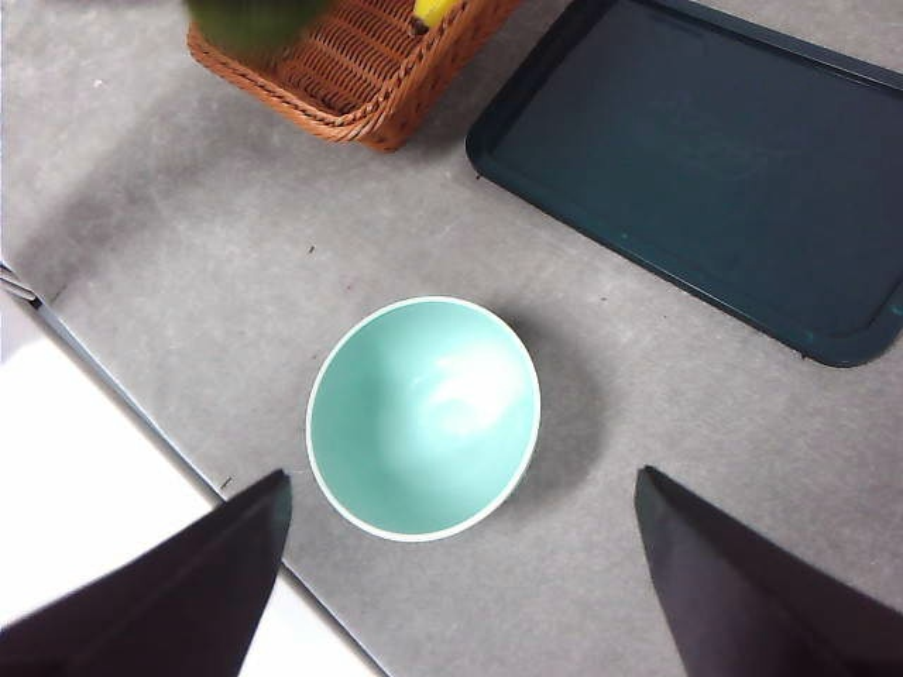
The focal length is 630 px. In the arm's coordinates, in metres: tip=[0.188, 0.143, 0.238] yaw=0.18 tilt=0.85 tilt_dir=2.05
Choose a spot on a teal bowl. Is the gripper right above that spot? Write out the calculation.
Teal bowl: pixel (425, 415)
Spot straight below the gripper: (602, 572)
Error right in the image ≈ -0.091 m
Error up in the image ≈ 0.085 m
Image right, in the arm's axes = (cos(yaw), sin(yaw)) = (cos(0.18), sin(0.18)) = (0.984, 0.179)
Image up, in the arm's axes = (-sin(yaw), cos(yaw)) = (-0.179, 0.984)
Move = error right × image right + error up × image up = -0.091 × (0.984, 0.179) + 0.085 × (-0.179, 0.984) = (-0.105, 0.067) m
Target = tip + move = (0.188, 0.143) + (-0.105, 0.067) = (0.083, 0.210) m
Length of the move = √((-0.105)² + 0.067²) = 0.125 m
Lined up (within 0.02 m)? 0.125 ≥ 0.02, so no
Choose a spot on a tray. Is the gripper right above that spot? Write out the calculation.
Tray: pixel (706, 157)
Spot straight below the gripper: (602, 572)
Error right in the image ≈ 0.079 m
Error up in the image ≈ 0.223 m
Image right, in the arm's axes = (cos(yaw), sin(yaw)) = (cos(0.18), sin(0.18)) = (0.984, 0.179)
Image up, in the arm's axes = (-sin(yaw), cos(yaw)) = (-0.179, 0.984)
Move = error right × image right + error up × image up = 0.079 × (0.984, 0.179) + 0.223 × (-0.179, 0.984) = (0.038, 0.234) m
Target = tip + move = (0.188, 0.143) + (0.038, 0.234) = (0.226, 0.377) m
Length of the move = √(0.038² + 0.234²) = 0.237 m
Lined up (within 0.02 m)? 0.237 ≥ 0.02, so no
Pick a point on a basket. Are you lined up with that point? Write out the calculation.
Basket: pixel (354, 72)
Spot straight below the gripper: (602, 572)
Error right in the image ≈ -0.144 m
Error up in the image ≈ 0.339 m
Image right, in the arm's axes = (cos(yaw), sin(yaw)) = (cos(0.18), sin(0.18)) = (0.984, 0.179)
Image up, in the arm's axes = (-sin(yaw), cos(yaw)) = (-0.179, 0.984)
Move = error right × image right + error up × image up = -0.144 × (0.984, 0.179) + 0.339 × (-0.179, 0.984) = (-0.202, 0.308) m
Target = tip + move = (0.188, 0.143) + (-0.202, 0.308) = (-0.014, 0.451) m
Length of the move = √((-0.202)² + 0.308²) = 0.368 m
Lined up (within 0.02 m)? 0.368 ≥ 0.02, so no
